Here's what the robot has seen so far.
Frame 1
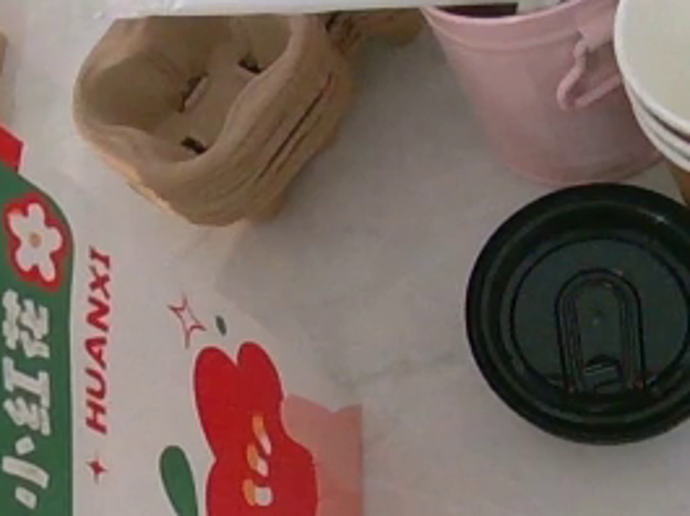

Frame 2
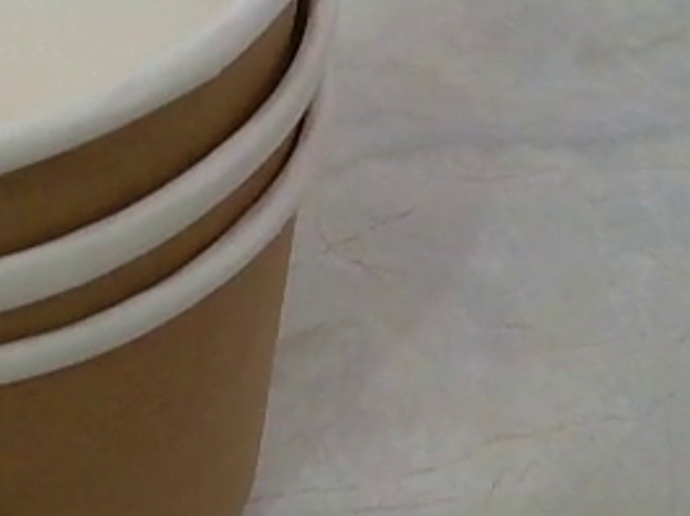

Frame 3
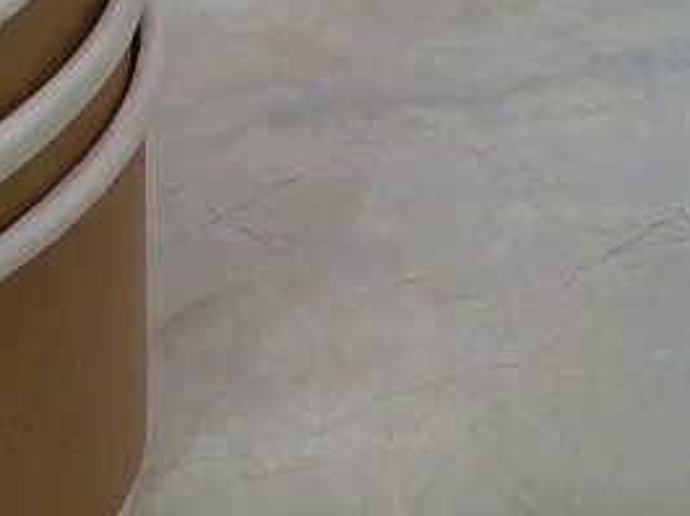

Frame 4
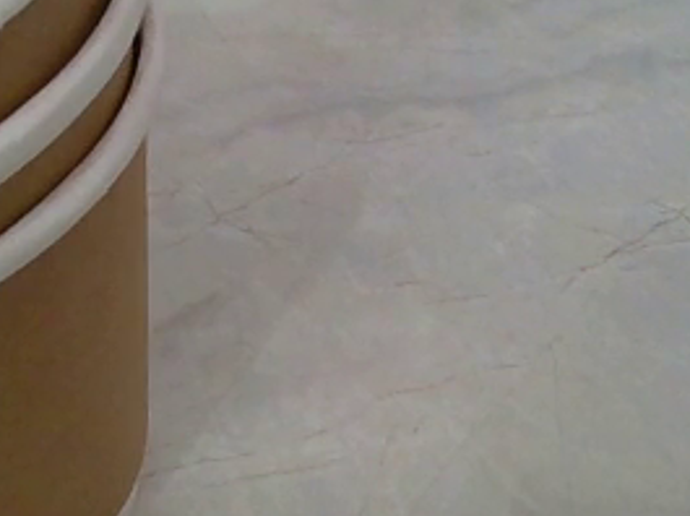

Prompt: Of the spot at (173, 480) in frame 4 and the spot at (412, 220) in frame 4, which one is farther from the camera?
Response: spot at (412, 220) in frame 4

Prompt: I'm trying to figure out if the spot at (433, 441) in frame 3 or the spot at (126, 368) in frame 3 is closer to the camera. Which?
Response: spot at (126, 368) in frame 3

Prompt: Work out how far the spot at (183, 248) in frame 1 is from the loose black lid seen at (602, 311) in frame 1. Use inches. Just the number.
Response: 8.3

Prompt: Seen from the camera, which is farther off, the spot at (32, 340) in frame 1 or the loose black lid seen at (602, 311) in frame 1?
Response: loose black lid seen at (602, 311) in frame 1

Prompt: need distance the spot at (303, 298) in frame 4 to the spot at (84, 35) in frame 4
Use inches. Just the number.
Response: 4.7

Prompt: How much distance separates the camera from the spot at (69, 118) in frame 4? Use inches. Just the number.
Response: 3.7

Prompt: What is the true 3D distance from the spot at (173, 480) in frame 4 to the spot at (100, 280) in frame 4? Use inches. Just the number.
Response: 2.9

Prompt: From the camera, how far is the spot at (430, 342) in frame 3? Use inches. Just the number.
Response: 8.1

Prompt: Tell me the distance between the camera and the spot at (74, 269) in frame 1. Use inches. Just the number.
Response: 10.1

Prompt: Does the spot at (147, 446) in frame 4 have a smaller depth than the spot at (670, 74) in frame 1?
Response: Yes

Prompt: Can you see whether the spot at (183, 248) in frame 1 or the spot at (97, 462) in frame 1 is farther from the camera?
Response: spot at (183, 248) in frame 1

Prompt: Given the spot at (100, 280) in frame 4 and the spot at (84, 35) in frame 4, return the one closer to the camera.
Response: spot at (84, 35) in frame 4

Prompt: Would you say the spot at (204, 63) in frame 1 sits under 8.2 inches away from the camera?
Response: No

